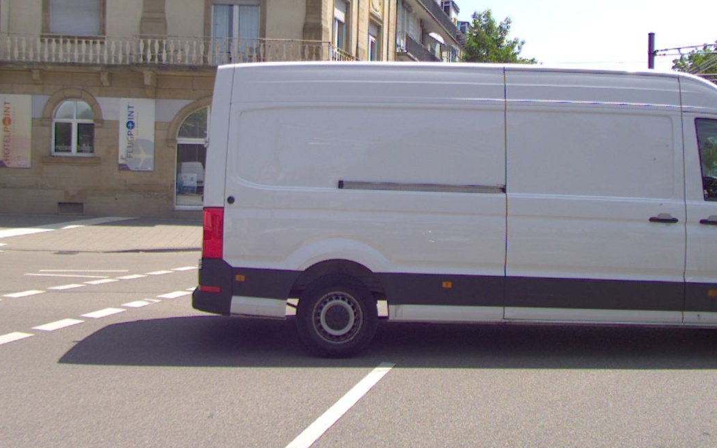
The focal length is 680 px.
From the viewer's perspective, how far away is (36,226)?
59.7 feet

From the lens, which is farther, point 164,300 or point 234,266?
point 164,300

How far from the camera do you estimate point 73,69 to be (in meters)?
20.3

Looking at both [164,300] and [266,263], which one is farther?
[164,300]

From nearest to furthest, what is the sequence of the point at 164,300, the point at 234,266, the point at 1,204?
the point at 234,266, the point at 164,300, the point at 1,204

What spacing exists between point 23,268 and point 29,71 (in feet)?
37.2

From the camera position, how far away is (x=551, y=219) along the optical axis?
6040 mm

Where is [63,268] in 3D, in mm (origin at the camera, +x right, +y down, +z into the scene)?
(-5127, 740, 11674)

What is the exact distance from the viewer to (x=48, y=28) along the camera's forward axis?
20.7 meters

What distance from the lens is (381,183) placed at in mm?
6033

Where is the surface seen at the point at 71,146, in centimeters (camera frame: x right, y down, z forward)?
(-908, -234, 2107)

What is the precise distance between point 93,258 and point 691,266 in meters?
11.1

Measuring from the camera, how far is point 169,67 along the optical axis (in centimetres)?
2018

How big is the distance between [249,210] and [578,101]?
3.04 meters

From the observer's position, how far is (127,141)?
21.1 meters

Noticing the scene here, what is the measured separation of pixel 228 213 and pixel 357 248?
115 cm

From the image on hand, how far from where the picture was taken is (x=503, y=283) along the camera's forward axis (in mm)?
5991

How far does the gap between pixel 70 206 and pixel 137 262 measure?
9647 millimetres

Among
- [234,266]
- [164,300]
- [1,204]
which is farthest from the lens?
[1,204]

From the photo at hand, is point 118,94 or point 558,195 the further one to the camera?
point 118,94

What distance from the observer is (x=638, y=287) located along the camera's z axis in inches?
239

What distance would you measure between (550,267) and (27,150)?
62.9ft

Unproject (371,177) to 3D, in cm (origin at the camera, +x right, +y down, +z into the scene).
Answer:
(11, -40, 597)
